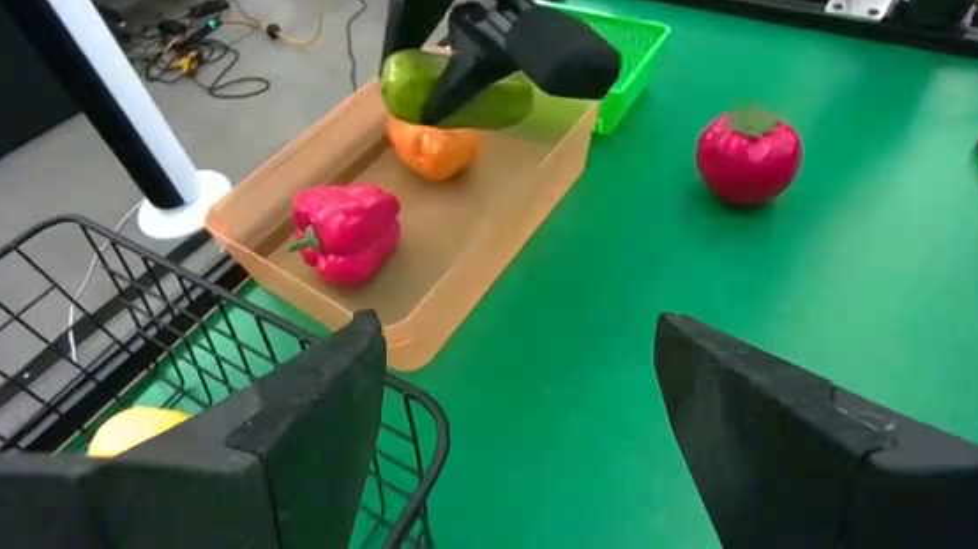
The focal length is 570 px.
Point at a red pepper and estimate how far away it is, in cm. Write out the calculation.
Location: (346, 214)
Edges: (345, 186), (345, 285)
Apparent size = 285 − 186 = 99 px
True size ≈ 7.0 cm
Depth = focal length × true size / apparent size = 570 × 7.0 / 99 = 40.3 cm
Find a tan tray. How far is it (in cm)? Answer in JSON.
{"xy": [456, 228], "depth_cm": 44.8}
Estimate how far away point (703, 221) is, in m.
0.422
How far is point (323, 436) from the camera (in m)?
0.074
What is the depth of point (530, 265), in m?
0.414
